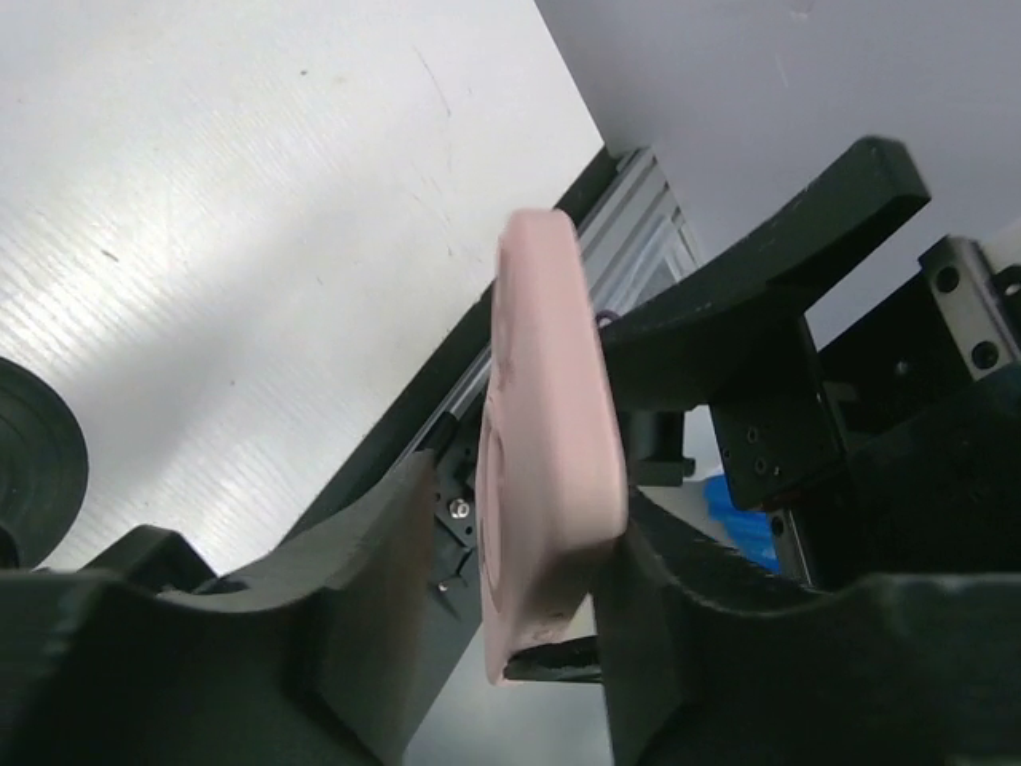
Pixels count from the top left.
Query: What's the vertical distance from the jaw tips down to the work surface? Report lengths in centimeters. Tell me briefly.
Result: The fingertips are 24.2 cm off the work surface.
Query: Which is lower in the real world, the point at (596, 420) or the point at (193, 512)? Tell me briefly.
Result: Of the point at (596, 420) and the point at (193, 512), the point at (193, 512) is lower.
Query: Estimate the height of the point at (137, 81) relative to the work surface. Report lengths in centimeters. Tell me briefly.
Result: Relative to the work surface, the height of the point at (137, 81) is 0.0 cm.
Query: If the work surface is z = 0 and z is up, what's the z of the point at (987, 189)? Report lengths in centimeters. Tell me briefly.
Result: The point at (987, 189) is 25.8 cm above the work surface.
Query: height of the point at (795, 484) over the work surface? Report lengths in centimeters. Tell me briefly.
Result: The point at (795, 484) is 28.0 cm above the work surface.
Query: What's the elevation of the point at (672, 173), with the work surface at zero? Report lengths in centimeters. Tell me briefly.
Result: The point at (672, 173) is 1.7 cm above the work surface.
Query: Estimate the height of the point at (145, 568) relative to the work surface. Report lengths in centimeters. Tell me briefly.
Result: Measured up from the work surface, the point at (145, 568) is at 18.7 cm.
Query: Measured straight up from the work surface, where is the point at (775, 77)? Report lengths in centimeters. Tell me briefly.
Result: Relative to the work surface, the height of the point at (775, 77) is 13.6 cm.
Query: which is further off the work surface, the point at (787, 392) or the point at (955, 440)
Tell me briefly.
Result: Of the point at (787, 392) and the point at (955, 440), the point at (955, 440) is higher.
